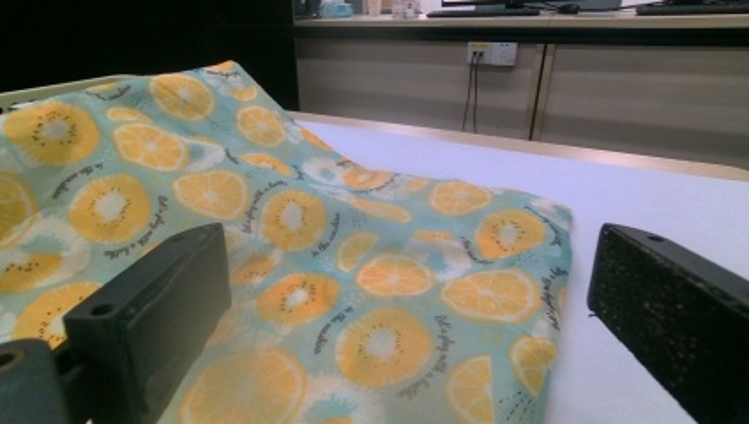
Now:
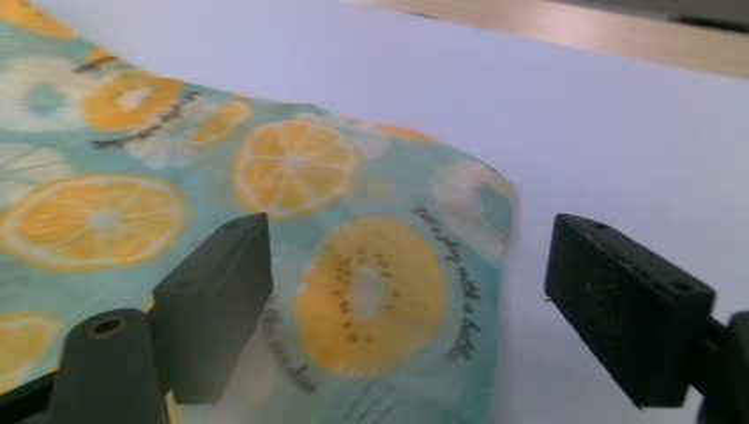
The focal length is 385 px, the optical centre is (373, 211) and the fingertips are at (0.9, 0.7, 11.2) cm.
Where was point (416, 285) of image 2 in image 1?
[531, 228]
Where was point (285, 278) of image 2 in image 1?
[466, 234]
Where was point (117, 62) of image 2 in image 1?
[351, 163]
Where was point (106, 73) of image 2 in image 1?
[348, 167]
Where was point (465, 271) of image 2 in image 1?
[553, 225]
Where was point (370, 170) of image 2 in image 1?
[499, 197]
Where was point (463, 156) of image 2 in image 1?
[542, 197]
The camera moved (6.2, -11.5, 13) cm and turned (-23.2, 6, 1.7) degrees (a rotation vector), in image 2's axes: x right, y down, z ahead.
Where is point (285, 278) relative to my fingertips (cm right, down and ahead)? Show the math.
In image 1: (466, 234)
Lens distortion: small
Corrected for the turn = (466, 234) rotated by (23.2, -6, -1.7) degrees = (426, 71)
Parallax in y = 71 − 278 = -207 px
Pixels from centre = 71 − 211 = -140 px
Depth = (focal length × move down − pixels from centre × move ahead) / parallax = (385 × (-11.5) − (-140) × 13) / (-207) = (-4427.5 − (-1820)) / (-207) = -2607.5 / (-207) = 12.6 cm
Right of the camera = (x − centre x) × depth / focal length = (285 − 373) × 12.6 / 385 = -2.9 cm
Down from the camera = (y − centre y) × depth / focal length = (278 − 211) × 12.6 / 385 = 2.2 cm
Offset = (right, down, depth) − fingertips = (-2.9, 2.2, 12.6) − (0.9, 0.7, 11.2) = (-3.8, 1.5, 1.4) cm
Between the fingers? no
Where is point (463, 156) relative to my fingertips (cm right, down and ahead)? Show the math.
In image 1: (542, 197)
Lens distortion: small
Corrected for the turn = (542, 197) rotated by (23.2, -6, -1.7) degrees = (507, 28)
Parallax in y = 28 − 156 = -128 px
Pixels from centre = 28 − 211 = -183 px
Depth = (focal length × move down − pixels from centre × move ahead) / parallax = (385 × (-11.5) − (-183) × 13) / (-128) = (-4427.5 − (-2379)) / (-128) = -2048.5 / (-128) = 16.0 cm
Right of the camera = (x − centre x) × depth / focal length = (463 − 373) × 16.0 / 385 = 3.7 cm
Down from the camera = (y − centre y) × depth / focal length = (156 − 211) × 16.0 / 385 = -2.3 cm
Offset = (right, down, depth) − fingertips = (3.7, -2.3, 16.0) − (0.9, 0.7, 11.2) = (2.8, -3.0, 4.8) cm
Between the fingers? no
